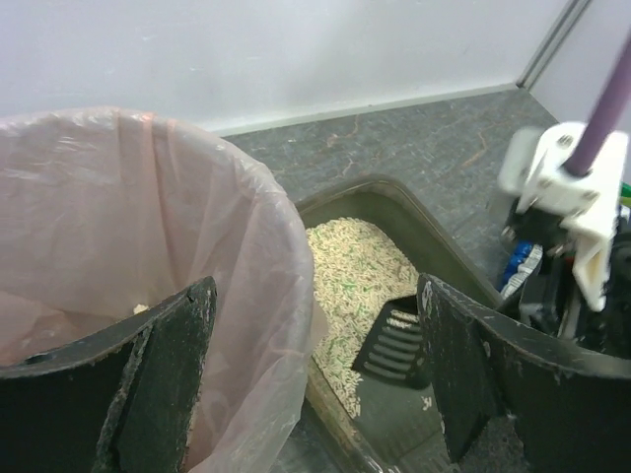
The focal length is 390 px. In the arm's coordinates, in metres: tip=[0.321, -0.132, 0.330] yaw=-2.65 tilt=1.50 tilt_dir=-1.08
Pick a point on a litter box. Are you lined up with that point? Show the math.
Litter box: at (395, 436)
Going straight down, the gripper lands at: (305, 336)
Offset right in the image ≈ 0.121 m
Offset up in the image ≈ 0.001 m
Image right, in the arm's axes = (cos(yaw), sin(yaw)) = (cos(-2.65), sin(-2.65)) = (-0.882, -0.472)
Image up, in the arm's axes = (-sin(yaw), cos(yaw)) = (0.472, -0.882)
Move = offset right * image right + offset up * image up = 0.121 * (-0.882, -0.472) + 0.001 * (0.472, -0.882) = (-0.106, -0.058) m
Target = tip + move = (0.321, -0.132) + (-0.106, -0.058) = (0.215, -0.190) m
Length of the move = sqrt((-0.106)^2 + (-0.058)^2) = 0.121 m
Lined up (within 0.02 m)? 0.121 >= 0.02, so no
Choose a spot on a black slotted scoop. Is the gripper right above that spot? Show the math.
Black slotted scoop: at (390, 352)
Going straight down, the gripper lands at: (305, 336)
Offset right in the image ≈ 0.109 m
Offset up in the image ≈ 0.073 m (measured parallel to the ground, though from here the point appears below the landing spot)
Image right, in the arm's axes = (cos(yaw), sin(yaw)) = (cos(-2.65), sin(-2.65)) = (-0.882, -0.472)
Image up, in the arm's axes = (-sin(yaw), cos(yaw)) = (0.472, -0.882)
Move = offset right * image right + offset up * image up = 0.109 * (-0.882, -0.472) + 0.073 * (0.472, -0.882) = (-0.062, -0.116) m
Target = tip + move = (0.321, -0.132) + (-0.062, -0.116) = (0.259, -0.248) m
Length of the move = sqrt((-0.062)^2 + (-0.116)^2) = 0.132 m
Lined up (within 0.02 m)? 0.132 >= 0.02, so no
